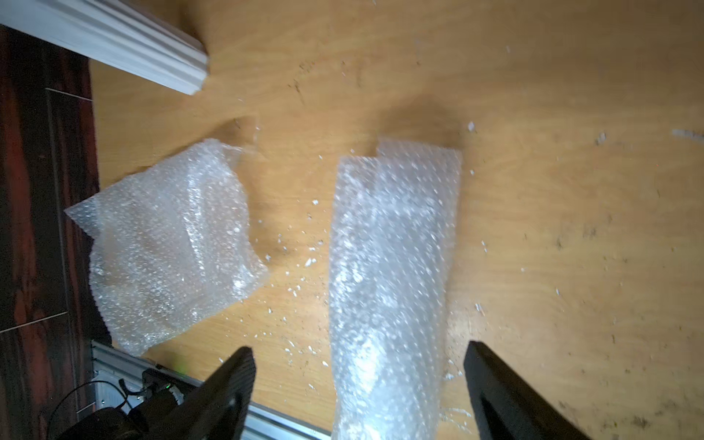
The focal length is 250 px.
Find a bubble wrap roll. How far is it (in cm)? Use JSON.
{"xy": [397, 191], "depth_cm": 20.3}
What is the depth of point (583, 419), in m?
0.242
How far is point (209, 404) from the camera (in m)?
0.072
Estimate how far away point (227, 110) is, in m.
0.387
